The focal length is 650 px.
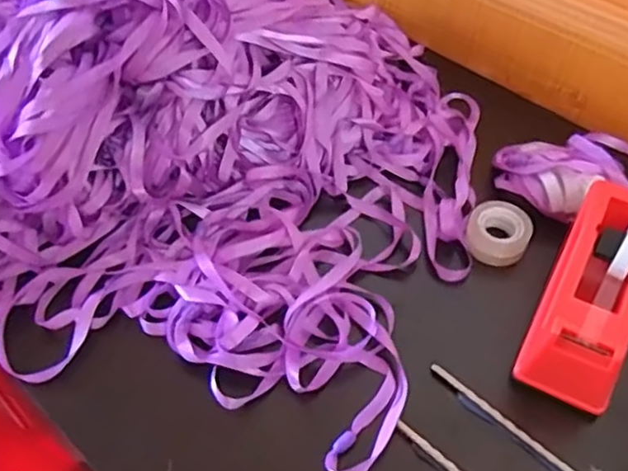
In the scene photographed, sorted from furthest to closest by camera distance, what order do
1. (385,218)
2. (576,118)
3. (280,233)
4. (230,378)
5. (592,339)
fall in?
(576,118) > (385,218) > (280,233) > (230,378) > (592,339)

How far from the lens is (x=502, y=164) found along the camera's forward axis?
0.545 meters

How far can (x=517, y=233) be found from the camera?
513 millimetres

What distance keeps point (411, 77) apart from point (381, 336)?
287mm

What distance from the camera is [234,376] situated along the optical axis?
441 millimetres

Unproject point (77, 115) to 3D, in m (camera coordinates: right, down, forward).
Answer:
(-0.167, -0.084, 0.457)

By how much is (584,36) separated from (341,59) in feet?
0.732

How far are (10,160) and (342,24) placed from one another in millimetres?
305

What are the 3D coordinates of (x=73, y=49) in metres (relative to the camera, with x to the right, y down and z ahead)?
(-0.171, -0.132, 0.460)

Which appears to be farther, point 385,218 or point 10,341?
point 385,218

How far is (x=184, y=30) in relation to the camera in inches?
19.09

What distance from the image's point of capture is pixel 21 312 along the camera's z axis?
1.592 ft

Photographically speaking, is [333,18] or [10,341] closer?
[10,341]

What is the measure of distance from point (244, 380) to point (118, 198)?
0.175m

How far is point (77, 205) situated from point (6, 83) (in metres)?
0.099

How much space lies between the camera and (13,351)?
0.465 m

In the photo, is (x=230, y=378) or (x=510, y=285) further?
(x=510, y=285)

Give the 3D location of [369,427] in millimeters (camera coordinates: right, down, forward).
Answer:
(36, 126, 427)

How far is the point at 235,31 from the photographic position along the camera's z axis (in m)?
0.525

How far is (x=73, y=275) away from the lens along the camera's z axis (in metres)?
0.500

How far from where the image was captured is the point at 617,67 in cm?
57.9

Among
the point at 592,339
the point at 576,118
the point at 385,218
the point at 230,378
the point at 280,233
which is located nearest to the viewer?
the point at 592,339

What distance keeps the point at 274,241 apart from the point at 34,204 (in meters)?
0.178
